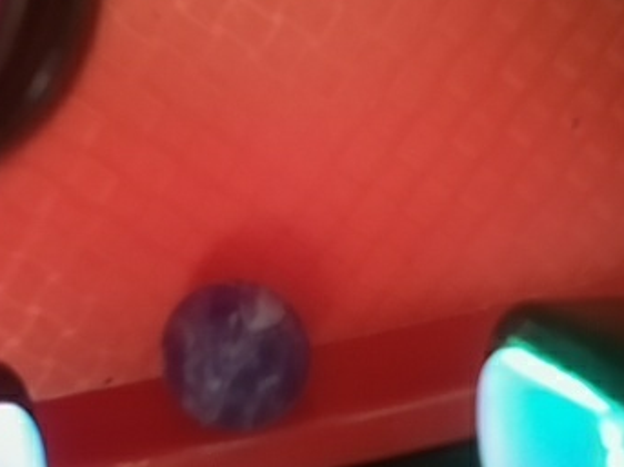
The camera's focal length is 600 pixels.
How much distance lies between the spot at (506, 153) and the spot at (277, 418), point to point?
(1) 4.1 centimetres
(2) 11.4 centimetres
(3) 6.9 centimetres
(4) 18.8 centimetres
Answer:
(3) 6.9 centimetres
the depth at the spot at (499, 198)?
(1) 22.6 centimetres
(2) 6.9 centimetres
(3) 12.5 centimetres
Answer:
(3) 12.5 centimetres
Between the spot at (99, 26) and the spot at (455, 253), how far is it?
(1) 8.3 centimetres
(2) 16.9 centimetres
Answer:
(1) 8.3 centimetres
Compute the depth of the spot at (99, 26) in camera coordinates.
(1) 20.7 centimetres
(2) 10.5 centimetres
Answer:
(2) 10.5 centimetres
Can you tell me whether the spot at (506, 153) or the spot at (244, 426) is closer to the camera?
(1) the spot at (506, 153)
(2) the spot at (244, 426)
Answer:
(2) the spot at (244, 426)
